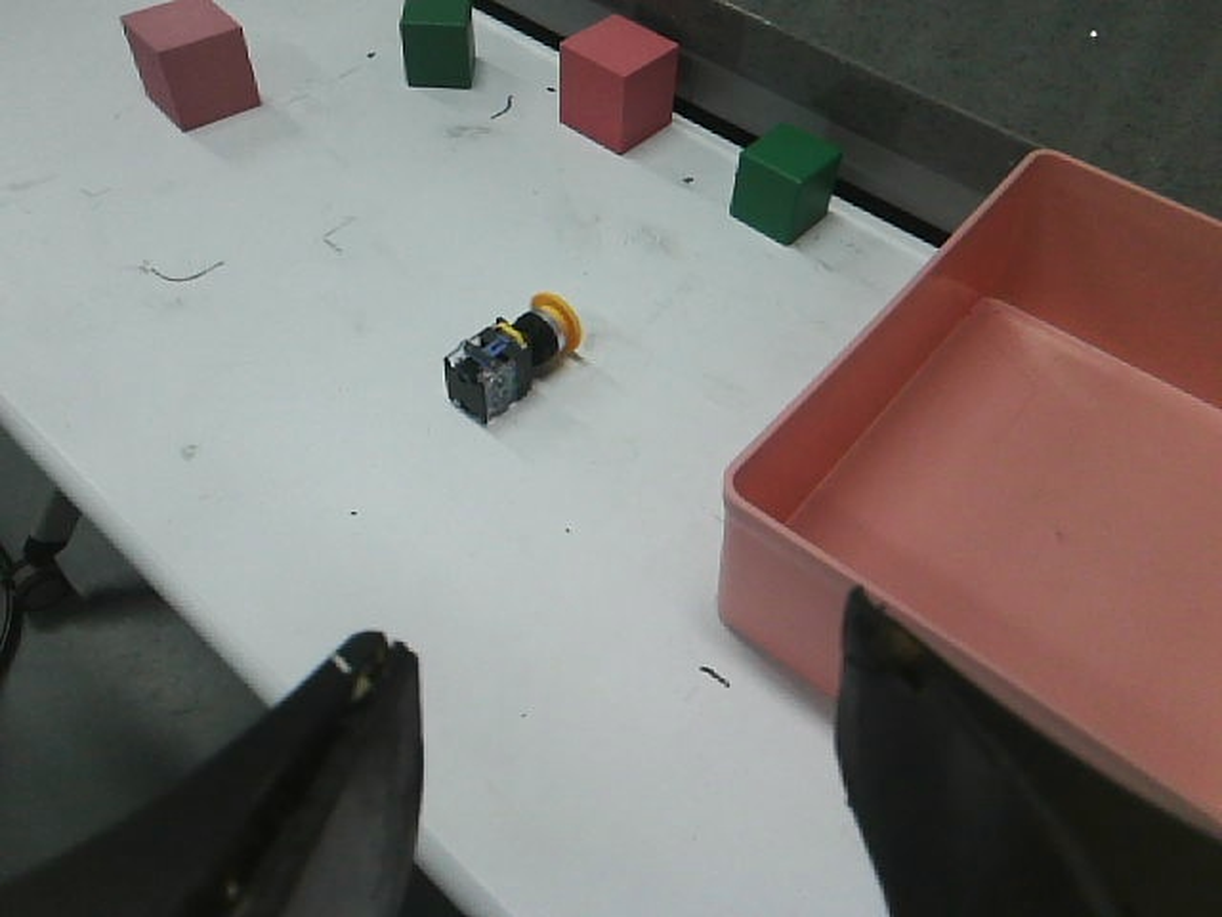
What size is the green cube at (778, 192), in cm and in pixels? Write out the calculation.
Actual size ≈ 6.8 cm
Edge pixels: (761, 231), (806, 132)
Size in pixels = √((806 − 761)² + (231 − 132)²) = 109 px
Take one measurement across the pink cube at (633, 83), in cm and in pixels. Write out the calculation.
Actual size ≈ 7.9 cm
Edge pixels: (562, 82), (675, 85)
Size in pixels = √((675 − 562)² + (85 − 82)²) = 113 px
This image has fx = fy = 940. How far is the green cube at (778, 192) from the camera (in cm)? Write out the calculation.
Distance = focal length × actual size ÷ size in pixels = 940 × 6.8 ÷ 109 = 58.6 cm
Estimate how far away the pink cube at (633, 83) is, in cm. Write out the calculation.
Distance = focal length × actual size ÷ size in pixels = 940 × 7.9 ÷ 113 = 65.7 cm
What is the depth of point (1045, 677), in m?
0.429
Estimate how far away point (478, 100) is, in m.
0.708
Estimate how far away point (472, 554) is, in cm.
45.8
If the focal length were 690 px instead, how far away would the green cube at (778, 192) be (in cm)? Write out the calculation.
Distance = focal length × actual size ÷ size in pixels = 690 × 6.8 ÷ 109 = 43.0 cm
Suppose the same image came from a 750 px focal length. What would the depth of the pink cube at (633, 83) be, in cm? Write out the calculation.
Distance = focal length × actual size ÷ size in pixels = 750 × 7.9 ÷ 113 = 52.4 cm
